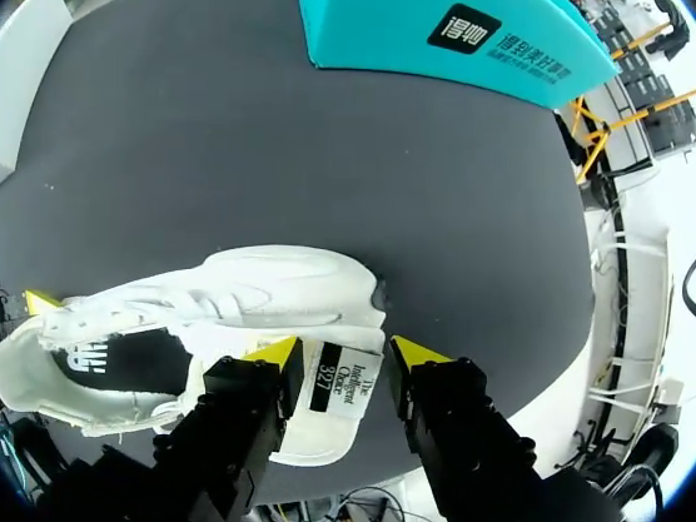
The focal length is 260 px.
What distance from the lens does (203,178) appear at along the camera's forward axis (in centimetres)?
17.5

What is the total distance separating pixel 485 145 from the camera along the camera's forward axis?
23.7cm

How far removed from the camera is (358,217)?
202 millimetres

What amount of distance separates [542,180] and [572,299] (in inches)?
6.83

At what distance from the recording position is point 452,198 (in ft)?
0.731

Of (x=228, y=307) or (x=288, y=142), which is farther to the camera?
(x=288, y=142)

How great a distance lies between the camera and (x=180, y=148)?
0.169 metres

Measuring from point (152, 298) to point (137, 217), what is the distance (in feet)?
0.245

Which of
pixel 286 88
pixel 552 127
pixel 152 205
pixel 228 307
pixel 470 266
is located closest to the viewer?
pixel 228 307

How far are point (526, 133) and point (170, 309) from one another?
0.414 metres

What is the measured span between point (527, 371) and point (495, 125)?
0.295 meters

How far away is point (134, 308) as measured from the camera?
13.4 cm

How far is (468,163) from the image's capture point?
0.230m

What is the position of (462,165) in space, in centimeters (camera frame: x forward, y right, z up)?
(22.8, 11.1, 9.1)

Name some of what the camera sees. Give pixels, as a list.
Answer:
- shoe tongue [344, 387]
- teal box [445, 18]

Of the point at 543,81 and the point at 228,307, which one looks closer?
the point at 228,307

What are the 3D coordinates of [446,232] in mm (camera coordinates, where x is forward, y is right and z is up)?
(220, 86, 24)

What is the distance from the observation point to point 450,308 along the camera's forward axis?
0.219 metres
